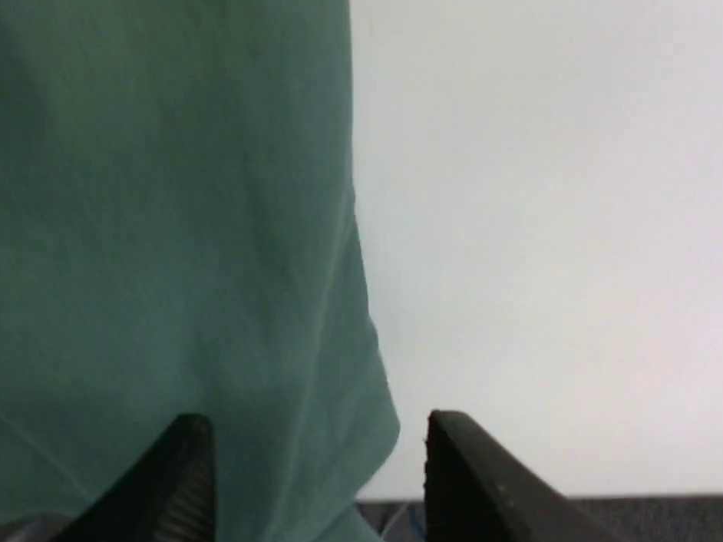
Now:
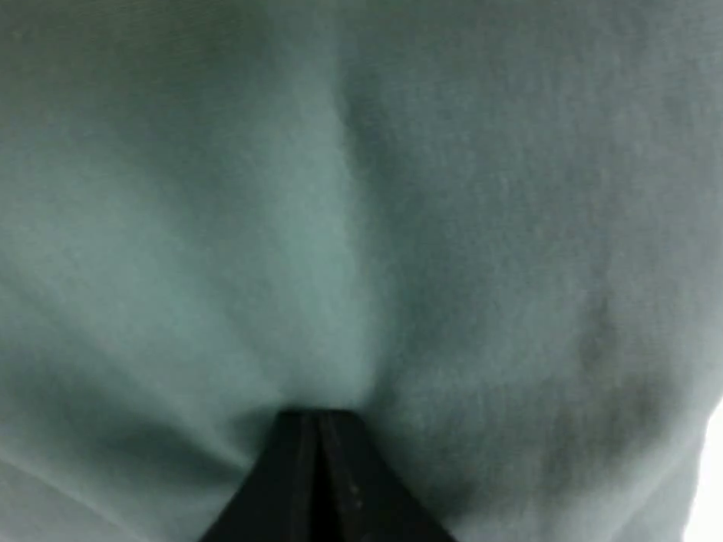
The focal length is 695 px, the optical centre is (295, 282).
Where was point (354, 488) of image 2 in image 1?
on the gripper
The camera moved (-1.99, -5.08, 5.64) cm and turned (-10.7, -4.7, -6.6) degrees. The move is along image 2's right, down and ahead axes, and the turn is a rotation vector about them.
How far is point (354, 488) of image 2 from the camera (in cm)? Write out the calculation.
Match in image 1: it moves with the camera, so can't triangulate
Estimated depth ≈ 8.8 cm
